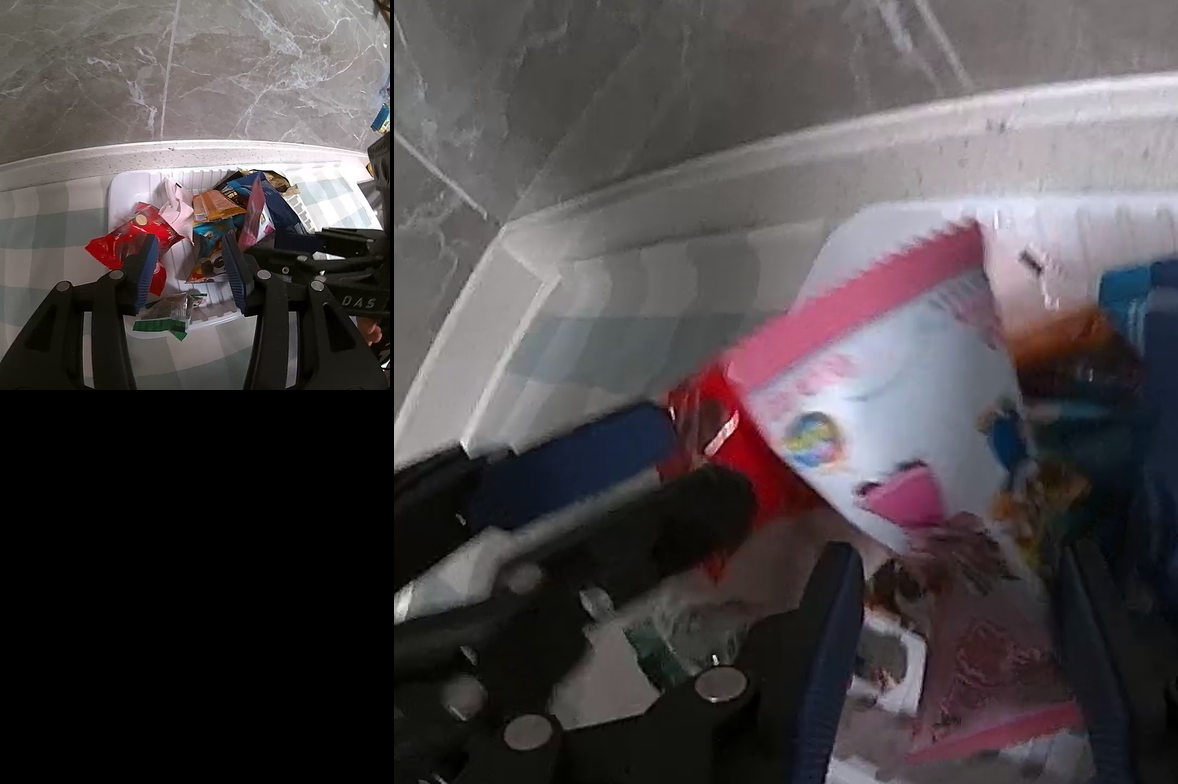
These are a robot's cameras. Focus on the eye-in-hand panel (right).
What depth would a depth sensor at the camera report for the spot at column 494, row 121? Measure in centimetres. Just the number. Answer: 36.3
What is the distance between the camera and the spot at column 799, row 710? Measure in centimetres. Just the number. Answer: 7.9
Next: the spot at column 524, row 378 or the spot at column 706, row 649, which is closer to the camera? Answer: spot at column 706, row 649
